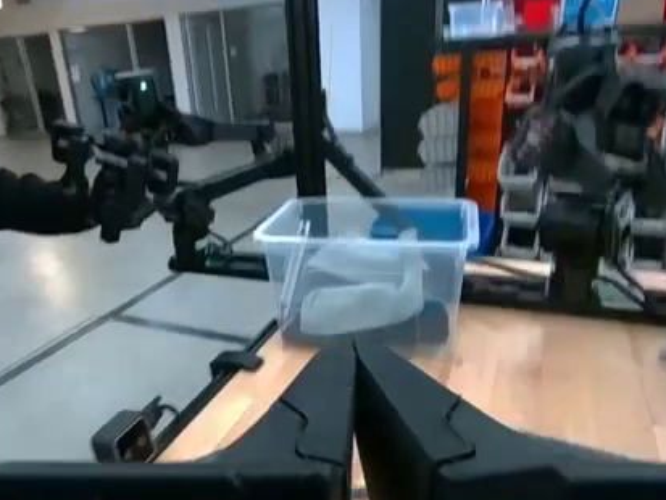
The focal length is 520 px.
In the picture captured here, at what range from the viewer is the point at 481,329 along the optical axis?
27.13 inches

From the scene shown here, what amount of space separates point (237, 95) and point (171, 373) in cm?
339.6

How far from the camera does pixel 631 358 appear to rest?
613 mm

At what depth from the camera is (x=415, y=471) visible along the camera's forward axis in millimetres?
64

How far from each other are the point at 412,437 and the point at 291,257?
21.47 inches

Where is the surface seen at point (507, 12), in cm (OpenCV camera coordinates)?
(82.3, -113.1, 257.8)

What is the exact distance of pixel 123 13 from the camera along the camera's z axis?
15.125ft

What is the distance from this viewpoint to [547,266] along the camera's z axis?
0.861 m

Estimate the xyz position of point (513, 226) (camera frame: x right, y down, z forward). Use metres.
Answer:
(0.805, -0.102, 2.412)

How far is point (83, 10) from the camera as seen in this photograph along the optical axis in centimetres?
453.8

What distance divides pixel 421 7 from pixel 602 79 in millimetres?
4002

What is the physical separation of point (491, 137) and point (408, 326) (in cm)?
233.5

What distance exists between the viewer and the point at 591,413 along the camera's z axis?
521mm

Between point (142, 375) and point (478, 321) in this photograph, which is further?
point (142, 375)

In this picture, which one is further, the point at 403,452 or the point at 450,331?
the point at 450,331

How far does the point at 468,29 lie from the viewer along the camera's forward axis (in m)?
2.726

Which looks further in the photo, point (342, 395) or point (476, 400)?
point (476, 400)

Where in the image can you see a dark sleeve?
(21, 200)
